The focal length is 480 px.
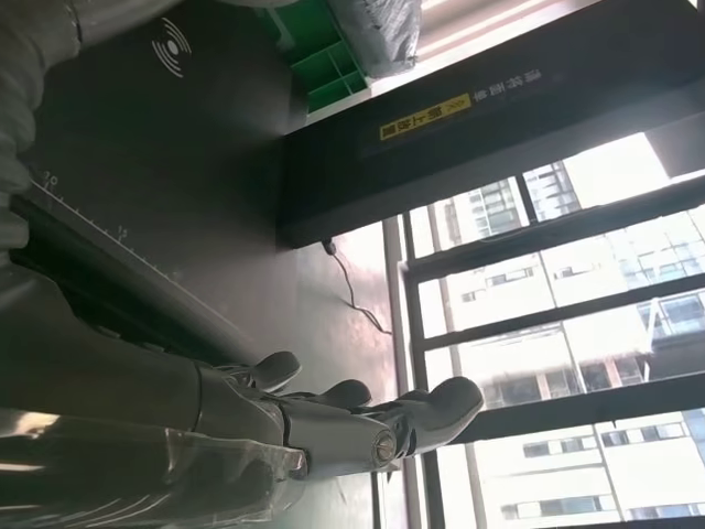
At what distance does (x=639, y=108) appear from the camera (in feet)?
1.147

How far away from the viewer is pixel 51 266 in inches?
9.70

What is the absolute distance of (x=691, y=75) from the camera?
337mm

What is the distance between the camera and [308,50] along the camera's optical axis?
591 millimetres

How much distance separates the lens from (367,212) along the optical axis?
0.431 meters

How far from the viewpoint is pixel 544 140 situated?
0.375m

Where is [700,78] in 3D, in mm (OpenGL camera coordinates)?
(246, 131, -334)

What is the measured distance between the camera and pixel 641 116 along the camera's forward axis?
1.159 ft

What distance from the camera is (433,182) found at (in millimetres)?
407

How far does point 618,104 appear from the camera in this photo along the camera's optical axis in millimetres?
355
